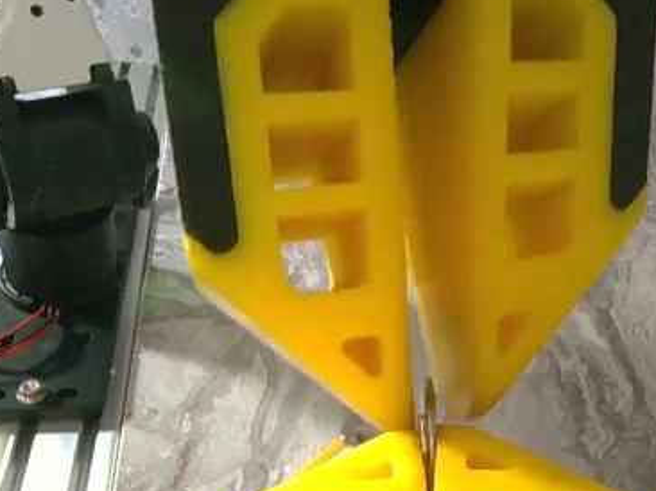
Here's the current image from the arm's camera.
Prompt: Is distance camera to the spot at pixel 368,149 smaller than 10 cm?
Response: Yep.

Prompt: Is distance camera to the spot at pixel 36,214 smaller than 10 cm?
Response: Nope.

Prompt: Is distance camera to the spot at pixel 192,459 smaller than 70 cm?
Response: Yep.

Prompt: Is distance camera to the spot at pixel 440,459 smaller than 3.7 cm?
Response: Nope.

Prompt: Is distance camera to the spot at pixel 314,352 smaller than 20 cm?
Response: Yep.

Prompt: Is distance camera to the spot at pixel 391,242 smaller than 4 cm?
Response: Nope.

